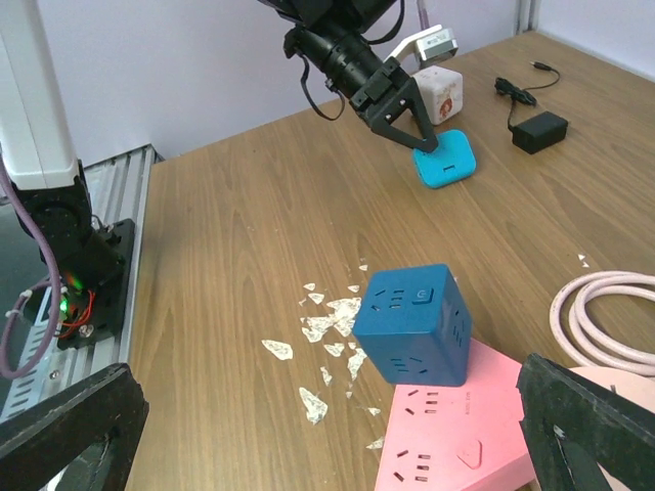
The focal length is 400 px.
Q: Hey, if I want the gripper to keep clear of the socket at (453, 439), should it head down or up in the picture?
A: Up
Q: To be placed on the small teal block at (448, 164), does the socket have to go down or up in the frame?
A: Up
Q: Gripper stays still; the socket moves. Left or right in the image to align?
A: Left
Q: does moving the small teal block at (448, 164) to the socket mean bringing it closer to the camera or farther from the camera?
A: Closer
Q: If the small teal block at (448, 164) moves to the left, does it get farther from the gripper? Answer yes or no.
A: No
